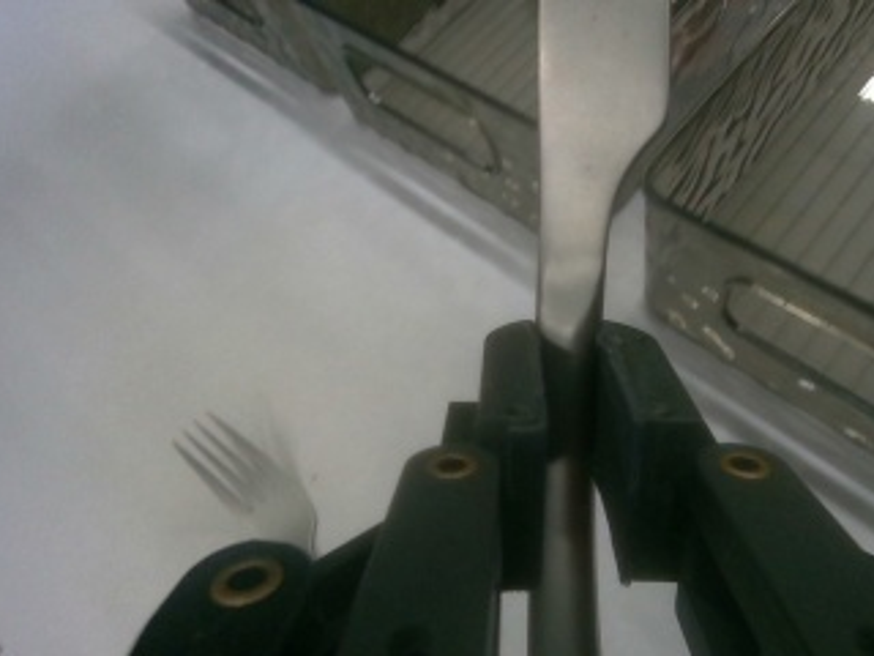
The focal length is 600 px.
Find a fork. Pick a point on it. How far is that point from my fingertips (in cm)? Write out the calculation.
Where the fingertips would meet: pixel (559, 363), depth ≈ 11.2 cm
Fork: pixel (258, 487), depth ≈ 23.5 cm
Forward = object depth - fingertip depth = 23.5 - 11.2 = 12.3 cm
Right of the fingertips ≈ -11.0 cm
Down from the fingertips ≈ 5.7 cm
Straight-line distance = sqrt(forward^2 + right^2 + down^2) = sqrt(12.3^2 + (-11.0)^2 + 5.7^2) = 17.5 cm
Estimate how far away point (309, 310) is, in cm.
26.5
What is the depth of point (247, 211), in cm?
29.6
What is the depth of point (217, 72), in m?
0.344
